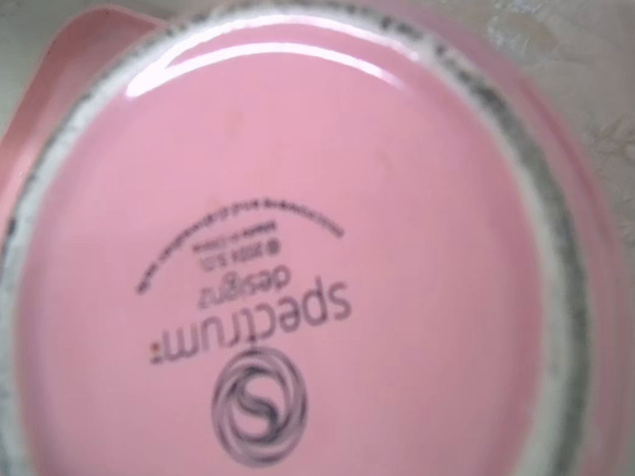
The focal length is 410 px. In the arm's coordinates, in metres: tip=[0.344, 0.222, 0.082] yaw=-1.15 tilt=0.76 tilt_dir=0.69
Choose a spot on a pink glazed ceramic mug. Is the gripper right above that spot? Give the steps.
Pink glazed ceramic mug: pixel (310, 325)
Going straight down, the gripper lands at: (372, 387)
Gap right in the image ~ 0.009 m (measured parallel to the ground, though from here the point appears left of the landing spot)
Gap up in the image ~ 0.023 m
Image right, in the arm's axes = (cos(yaw), sin(yaw)) = (cos(-1.15), sin(-1.15)) = (0.408, -0.913)
Image up, in the arm's axes = (-sin(yaw), cos(yaw)) = (0.913, 0.408)
Move = gap right * image right + gap up * image up = 0.009 * (0.408, -0.913) + 0.023 * (0.913, 0.408) = (0.025, 0.001) m
Target = tip + move = (0.344, 0.222) + (0.025, 0.001) = (0.369, 0.223) m
Distance to move = sqrt(0.025**2 + 0.001**2) = 0.025 m
Lined up (within 0.02 m)? 0.025 >= 0.02, so no
